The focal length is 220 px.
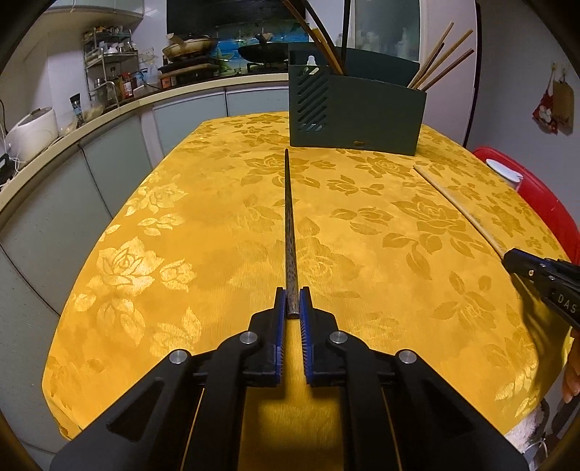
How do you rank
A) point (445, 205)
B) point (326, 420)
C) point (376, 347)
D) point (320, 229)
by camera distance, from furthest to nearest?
point (445, 205) > point (320, 229) > point (376, 347) > point (326, 420)

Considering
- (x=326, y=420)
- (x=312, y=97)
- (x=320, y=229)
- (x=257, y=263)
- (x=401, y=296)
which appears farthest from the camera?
(x=312, y=97)

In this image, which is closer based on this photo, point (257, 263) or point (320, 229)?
point (257, 263)

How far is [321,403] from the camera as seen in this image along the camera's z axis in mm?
86

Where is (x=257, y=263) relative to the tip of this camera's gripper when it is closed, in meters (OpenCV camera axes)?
(-0.022, -0.019, 0.022)

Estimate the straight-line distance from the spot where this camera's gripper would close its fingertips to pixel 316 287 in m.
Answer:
0.019

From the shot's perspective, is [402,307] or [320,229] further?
[320,229]

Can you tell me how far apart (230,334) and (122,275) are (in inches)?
4.22

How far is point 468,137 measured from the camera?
1420 mm

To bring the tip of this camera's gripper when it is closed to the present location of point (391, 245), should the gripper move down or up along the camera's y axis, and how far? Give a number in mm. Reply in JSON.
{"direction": "up", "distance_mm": 31}

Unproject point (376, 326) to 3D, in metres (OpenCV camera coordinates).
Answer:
(0.050, 0.050, 0.116)

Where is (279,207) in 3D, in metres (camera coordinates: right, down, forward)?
(-0.009, -0.030, 0.201)

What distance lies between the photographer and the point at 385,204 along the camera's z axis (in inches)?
8.01

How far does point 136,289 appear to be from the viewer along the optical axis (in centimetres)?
13.3

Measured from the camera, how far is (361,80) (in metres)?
0.235

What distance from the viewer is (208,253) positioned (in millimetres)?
160

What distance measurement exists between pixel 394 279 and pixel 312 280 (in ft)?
0.187

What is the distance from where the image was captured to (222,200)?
0.693ft

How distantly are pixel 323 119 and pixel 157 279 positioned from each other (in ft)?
0.941

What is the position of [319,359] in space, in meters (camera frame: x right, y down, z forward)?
(0.011, 0.042, 0.070)

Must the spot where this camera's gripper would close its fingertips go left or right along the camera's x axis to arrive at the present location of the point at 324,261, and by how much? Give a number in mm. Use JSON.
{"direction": "right", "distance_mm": 25}

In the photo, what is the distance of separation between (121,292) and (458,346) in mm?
235

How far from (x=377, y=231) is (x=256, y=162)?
7.12 inches

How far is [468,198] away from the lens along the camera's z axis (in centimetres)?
22.1

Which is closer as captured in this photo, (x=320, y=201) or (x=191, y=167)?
(x=320, y=201)

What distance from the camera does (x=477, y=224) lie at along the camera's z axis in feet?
0.589

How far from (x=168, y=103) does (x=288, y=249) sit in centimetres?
103.6
